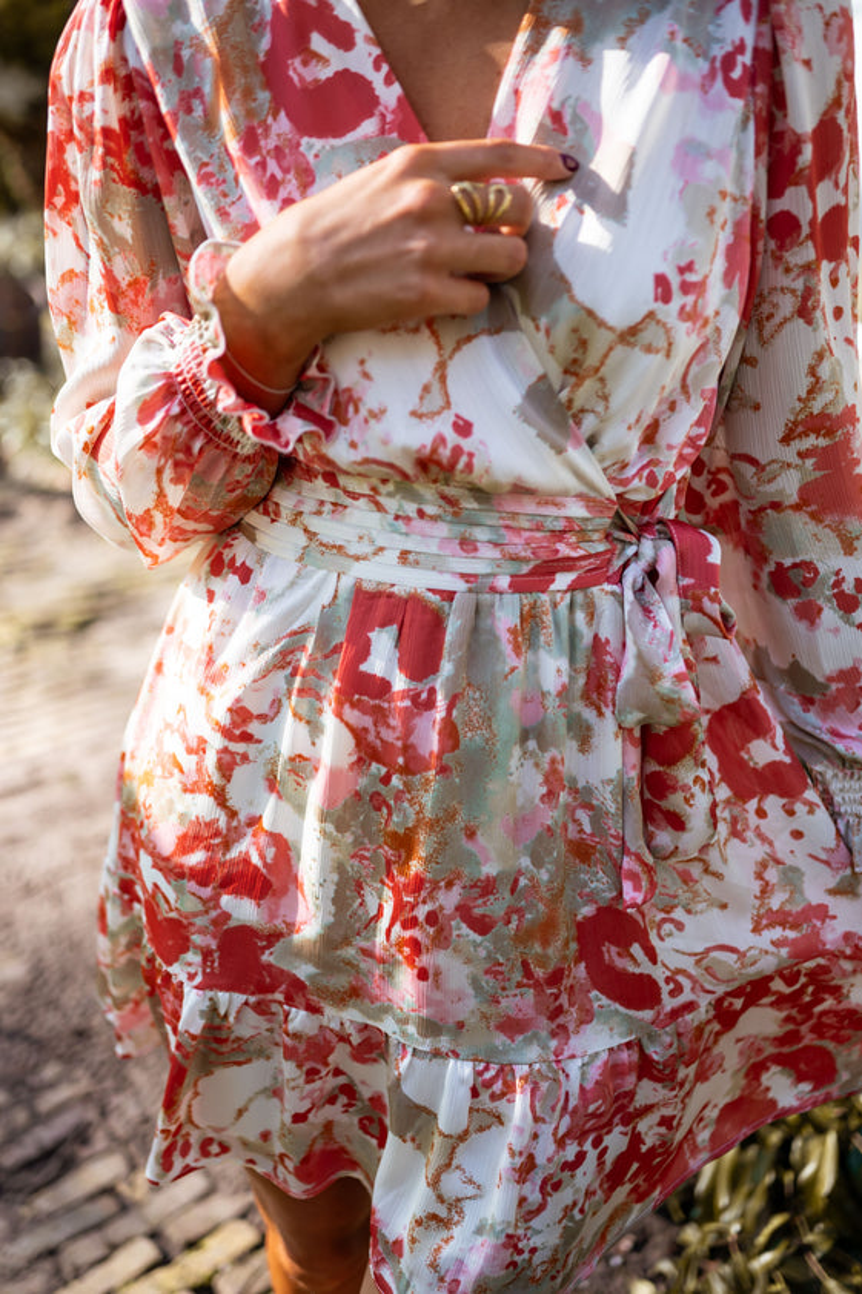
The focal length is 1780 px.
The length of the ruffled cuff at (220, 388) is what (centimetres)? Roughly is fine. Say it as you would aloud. ten centimetres
